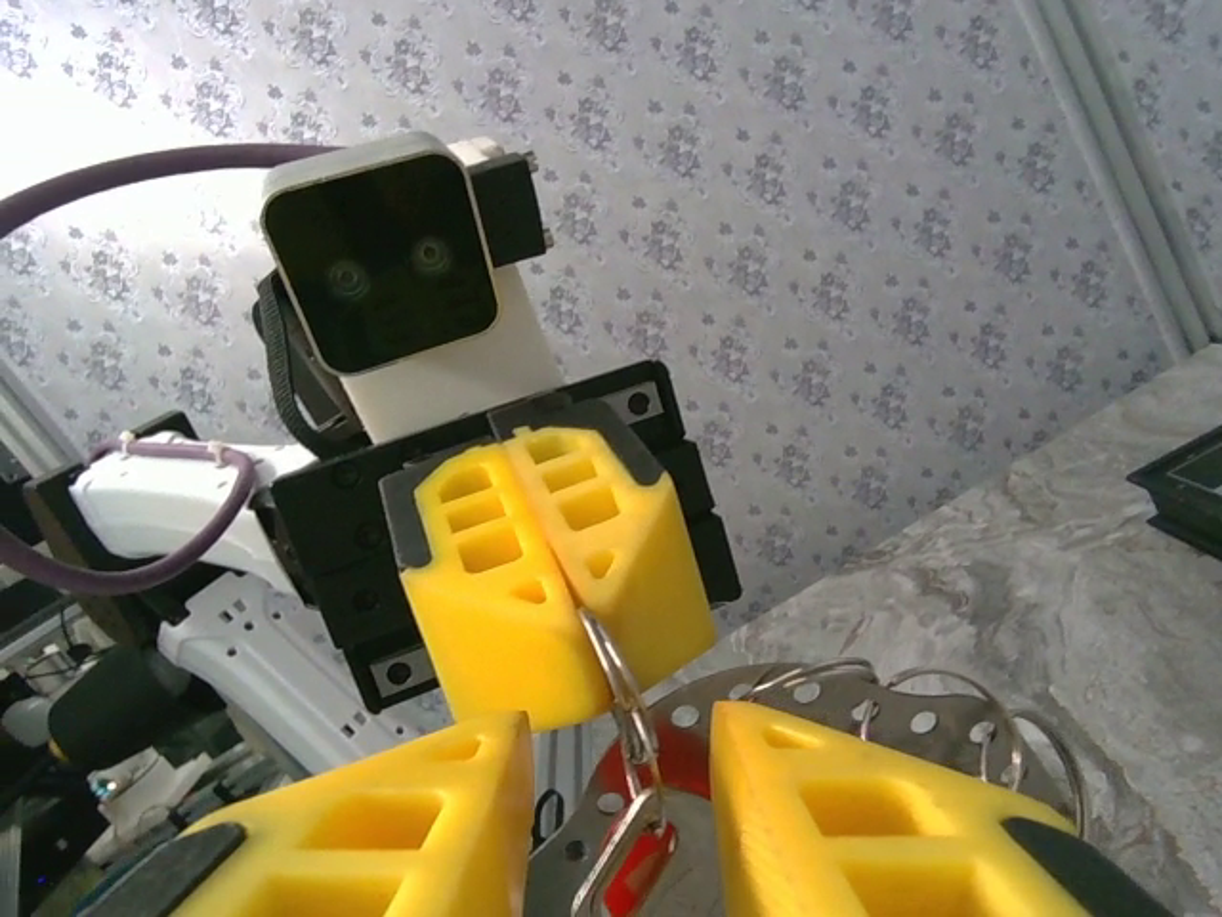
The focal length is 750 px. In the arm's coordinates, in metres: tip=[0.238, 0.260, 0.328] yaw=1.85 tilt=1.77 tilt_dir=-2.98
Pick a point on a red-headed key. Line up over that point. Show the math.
Red-headed key: at (640, 870)
Spot straight below the gripper: (663, 805)
Offset right in the picture ≈ -0.006 m
Offset up in the picture ≈ -0.002 m
Picture right, in the arm's axes = (cos(yaw), sin(yaw)) = (cos(1.85), sin(1.85)) = (-0.276, 0.961)
Picture up, in the arm's axes = (-sin(yaw), cos(yaw)) = (-0.961, -0.276)
Move = offset right · picture right + offset up · picture up = -0.006 · (-0.276, 0.961) + (-0.002) · (-0.961, -0.276) = (0.004, -0.005) m
Goal = tip + move = (0.238, 0.260) + (0.004, -0.005) = (0.242, 0.255) m
Length of the move = √(0.004² + (-0.005)²) = 0.006 m
Lined up before the move (within 0.02 m)? 0.006 < 0.02, so yes
